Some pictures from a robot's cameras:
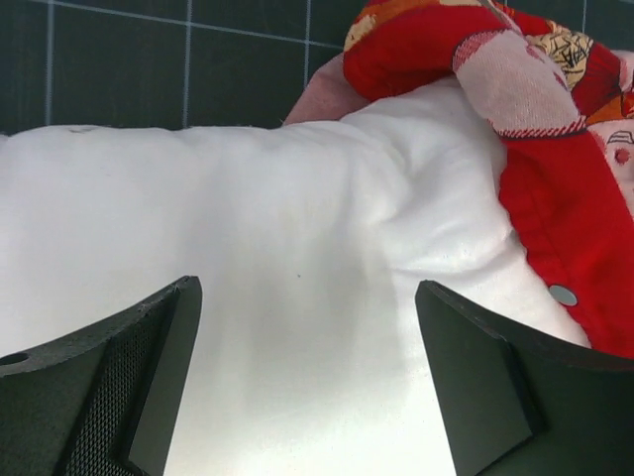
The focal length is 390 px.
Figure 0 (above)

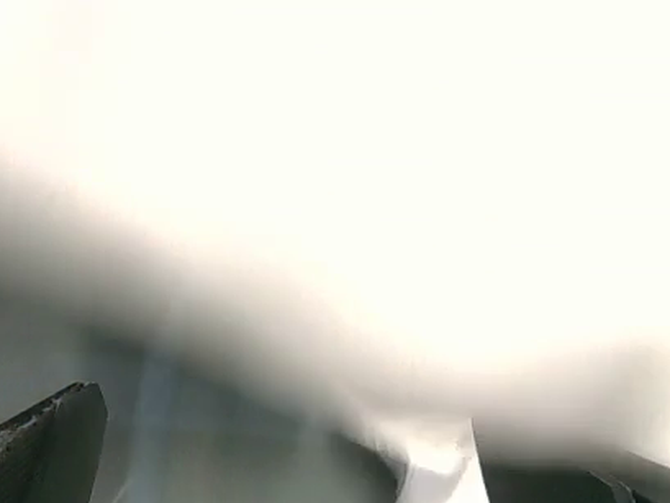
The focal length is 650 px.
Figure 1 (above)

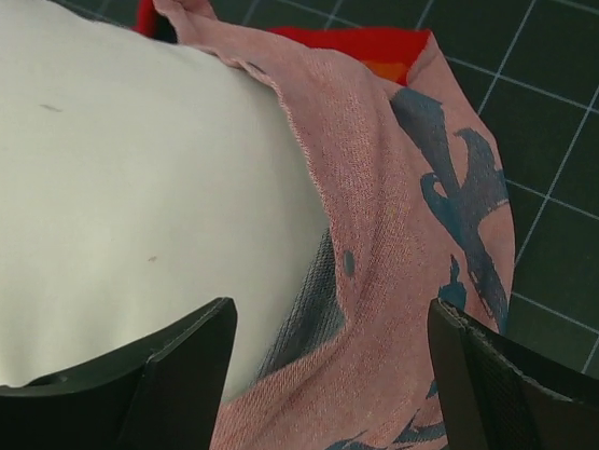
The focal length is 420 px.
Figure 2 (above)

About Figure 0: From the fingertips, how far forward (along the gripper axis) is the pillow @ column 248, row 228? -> 37 mm
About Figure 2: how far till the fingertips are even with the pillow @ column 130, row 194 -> 71 mm
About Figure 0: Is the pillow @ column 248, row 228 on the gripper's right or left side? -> left
